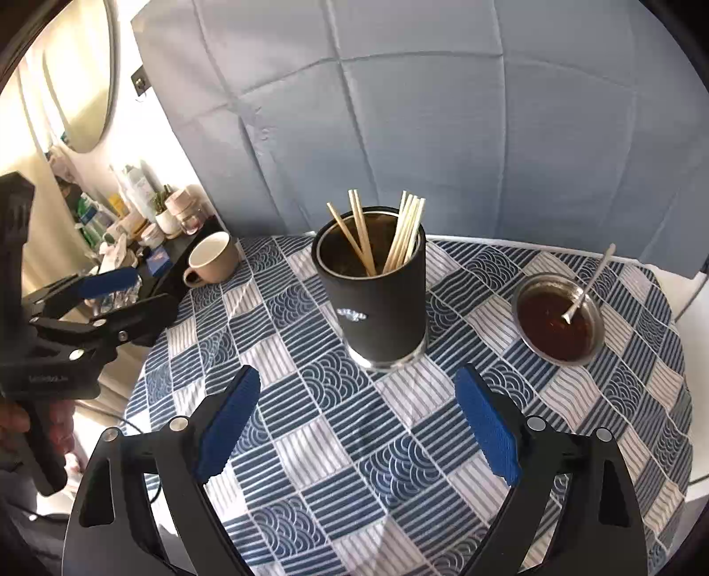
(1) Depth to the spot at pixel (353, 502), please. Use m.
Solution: 0.239 metres.
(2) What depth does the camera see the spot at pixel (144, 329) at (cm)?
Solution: Depth: 10.9 centimetres.
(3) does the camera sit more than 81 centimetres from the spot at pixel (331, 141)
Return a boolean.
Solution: false
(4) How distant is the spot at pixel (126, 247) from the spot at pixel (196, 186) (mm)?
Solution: approx 299 millimetres
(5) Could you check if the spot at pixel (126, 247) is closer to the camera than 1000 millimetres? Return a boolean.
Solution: true
